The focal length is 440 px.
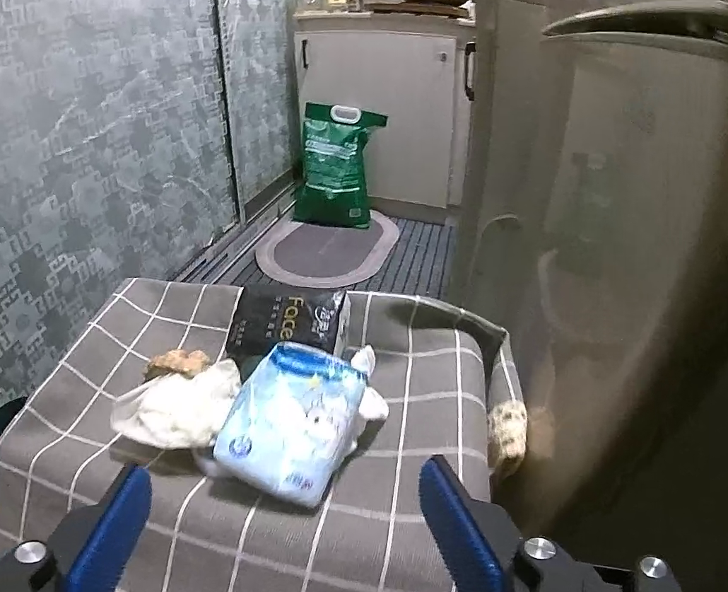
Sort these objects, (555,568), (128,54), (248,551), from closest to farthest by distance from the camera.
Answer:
(555,568)
(248,551)
(128,54)

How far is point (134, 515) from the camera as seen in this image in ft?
0.280

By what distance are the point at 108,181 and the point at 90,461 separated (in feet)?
2.169

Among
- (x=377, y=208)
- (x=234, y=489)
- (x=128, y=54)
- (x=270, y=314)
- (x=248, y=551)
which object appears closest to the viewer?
(x=248, y=551)

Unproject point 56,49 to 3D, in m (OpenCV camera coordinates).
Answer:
(-0.455, -0.418, 0.479)

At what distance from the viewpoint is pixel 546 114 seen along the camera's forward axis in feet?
1.133

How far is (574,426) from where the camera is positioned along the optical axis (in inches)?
7.22

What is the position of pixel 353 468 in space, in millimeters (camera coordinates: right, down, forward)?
(-3, 91, 217)

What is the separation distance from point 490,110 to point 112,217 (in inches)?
26.34

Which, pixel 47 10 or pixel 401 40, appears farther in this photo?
pixel 401 40

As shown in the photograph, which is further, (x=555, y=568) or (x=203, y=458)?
(x=203, y=458)

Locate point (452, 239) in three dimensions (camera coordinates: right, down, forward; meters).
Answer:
(0.307, -0.195, 1.464)

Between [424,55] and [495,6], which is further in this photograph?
[424,55]

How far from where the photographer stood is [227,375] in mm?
243

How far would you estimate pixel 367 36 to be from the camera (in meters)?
1.235

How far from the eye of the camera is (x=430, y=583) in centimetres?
15.6

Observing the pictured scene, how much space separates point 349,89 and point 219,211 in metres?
0.637

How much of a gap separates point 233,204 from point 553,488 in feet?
3.716

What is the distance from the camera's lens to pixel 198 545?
0.163 metres

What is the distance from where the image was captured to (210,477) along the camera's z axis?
0.659ft

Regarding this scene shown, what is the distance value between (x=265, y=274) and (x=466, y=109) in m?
0.836

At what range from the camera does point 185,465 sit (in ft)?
0.674

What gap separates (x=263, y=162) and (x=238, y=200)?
254 millimetres
